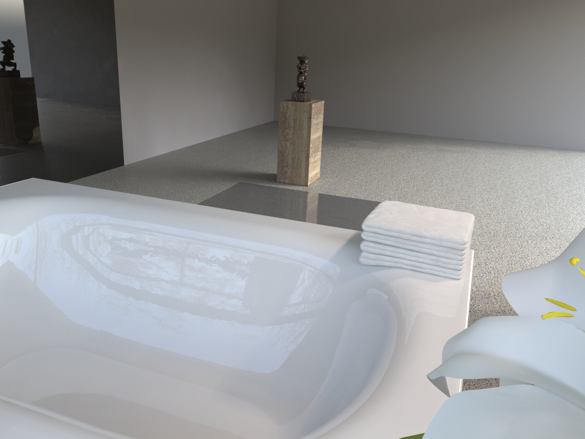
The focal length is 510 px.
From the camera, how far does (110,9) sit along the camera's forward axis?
429 cm

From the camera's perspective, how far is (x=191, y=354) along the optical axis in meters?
1.80

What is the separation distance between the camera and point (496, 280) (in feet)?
8.82

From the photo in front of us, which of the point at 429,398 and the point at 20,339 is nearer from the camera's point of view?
the point at 429,398

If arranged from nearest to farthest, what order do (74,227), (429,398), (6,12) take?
(429,398)
(74,227)
(6,12)

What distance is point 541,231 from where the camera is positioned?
349 centimetres

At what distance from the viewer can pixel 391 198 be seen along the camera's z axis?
4.09 metres

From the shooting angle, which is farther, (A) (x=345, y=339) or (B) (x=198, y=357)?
(B) (x=198, y=357)

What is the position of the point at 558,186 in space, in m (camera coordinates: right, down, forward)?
(2.48, -0.26, 4.72)

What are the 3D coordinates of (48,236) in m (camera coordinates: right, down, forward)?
(-0.98, 0.09, 2.03)

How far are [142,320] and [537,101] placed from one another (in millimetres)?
6366

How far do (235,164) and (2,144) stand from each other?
2.07m

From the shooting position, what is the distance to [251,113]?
284 inches

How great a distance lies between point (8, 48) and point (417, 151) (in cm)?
432

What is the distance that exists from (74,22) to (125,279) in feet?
9.34

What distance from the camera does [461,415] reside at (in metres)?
0.21

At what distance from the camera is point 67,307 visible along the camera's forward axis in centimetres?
198

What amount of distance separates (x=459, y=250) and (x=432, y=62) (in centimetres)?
610

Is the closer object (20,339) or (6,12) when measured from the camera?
(20,339)

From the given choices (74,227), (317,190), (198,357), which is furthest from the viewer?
(317,190)

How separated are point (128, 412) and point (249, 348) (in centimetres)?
43

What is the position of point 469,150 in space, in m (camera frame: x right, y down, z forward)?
(2.20, -0.80, 6.31)

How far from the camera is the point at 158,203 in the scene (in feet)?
6.75
